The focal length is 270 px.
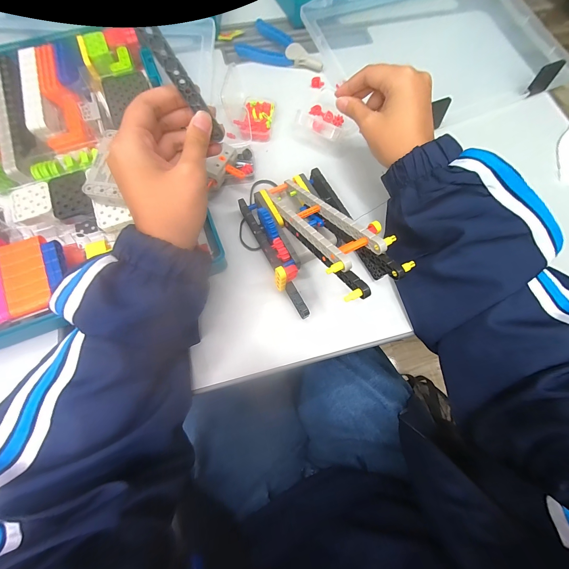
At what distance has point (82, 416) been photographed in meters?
0.20

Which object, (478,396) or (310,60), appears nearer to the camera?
(478,396)

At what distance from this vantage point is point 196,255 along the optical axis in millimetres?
217

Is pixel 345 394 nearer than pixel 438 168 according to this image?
No

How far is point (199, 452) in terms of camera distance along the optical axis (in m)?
0.36

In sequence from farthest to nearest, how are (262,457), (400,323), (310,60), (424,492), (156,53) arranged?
(310,60) > (262,457) > (400,323) > (424,492) > (156,53)

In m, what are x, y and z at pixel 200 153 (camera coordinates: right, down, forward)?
(-0.066, -0.103, 0.210)

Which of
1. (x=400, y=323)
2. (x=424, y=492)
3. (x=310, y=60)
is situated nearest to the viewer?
(x=424, y=492)

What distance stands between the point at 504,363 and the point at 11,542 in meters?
0.39

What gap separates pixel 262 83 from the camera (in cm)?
40.7

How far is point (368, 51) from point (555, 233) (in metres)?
0.41

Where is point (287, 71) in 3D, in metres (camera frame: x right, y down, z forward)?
(0.005, -0.326, 0.410)

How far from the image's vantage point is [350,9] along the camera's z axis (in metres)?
0.42

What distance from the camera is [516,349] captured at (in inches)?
8.85

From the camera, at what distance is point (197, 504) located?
33.1 cm

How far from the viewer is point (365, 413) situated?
14.75 inches

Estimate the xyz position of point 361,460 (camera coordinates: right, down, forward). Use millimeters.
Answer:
(102, 233, 354)

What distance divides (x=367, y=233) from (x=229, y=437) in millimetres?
328

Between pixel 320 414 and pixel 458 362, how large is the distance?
205 mm

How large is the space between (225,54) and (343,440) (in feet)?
1.96

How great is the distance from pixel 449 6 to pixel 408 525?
74.0cm

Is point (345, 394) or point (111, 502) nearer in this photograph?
point (111, 502)

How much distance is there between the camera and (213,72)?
0.38 meters
